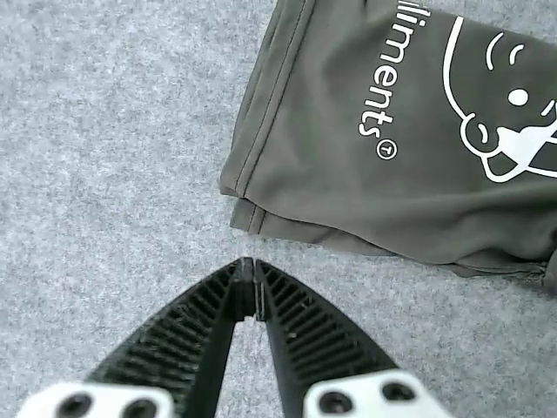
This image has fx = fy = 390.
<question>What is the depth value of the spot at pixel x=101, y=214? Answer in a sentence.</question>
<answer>I'd say 26.7 centimeters.</answer>
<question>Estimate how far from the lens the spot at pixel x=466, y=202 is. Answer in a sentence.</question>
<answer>Its depth is about 24.7 centimeters.</answer>
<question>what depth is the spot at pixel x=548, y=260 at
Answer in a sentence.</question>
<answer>The camera is 24.8 centimeters from the spot at pixel x=548, y=260.</answer>
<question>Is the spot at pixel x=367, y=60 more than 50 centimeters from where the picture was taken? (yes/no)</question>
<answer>No</answer>
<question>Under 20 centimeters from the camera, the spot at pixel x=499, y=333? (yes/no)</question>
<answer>No</answer>
